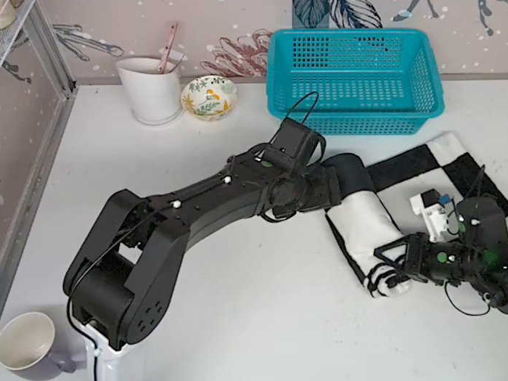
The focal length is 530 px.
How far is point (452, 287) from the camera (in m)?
0.814
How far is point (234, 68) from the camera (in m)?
1.268
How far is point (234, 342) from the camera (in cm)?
87.2
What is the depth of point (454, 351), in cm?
84.7
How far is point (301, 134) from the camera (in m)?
0.763
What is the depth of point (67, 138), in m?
1.143
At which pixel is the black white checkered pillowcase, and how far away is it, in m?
(373, 211), 0.931 m
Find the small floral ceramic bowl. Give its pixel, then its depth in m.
(210, 99), 1.194 m
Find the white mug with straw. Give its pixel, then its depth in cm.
(151, 83), 106.2 cm
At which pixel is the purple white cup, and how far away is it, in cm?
(30, 334), 77.8 cm
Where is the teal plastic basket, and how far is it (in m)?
(343, 82), 1.232 m
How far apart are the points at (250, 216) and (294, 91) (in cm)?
57.1
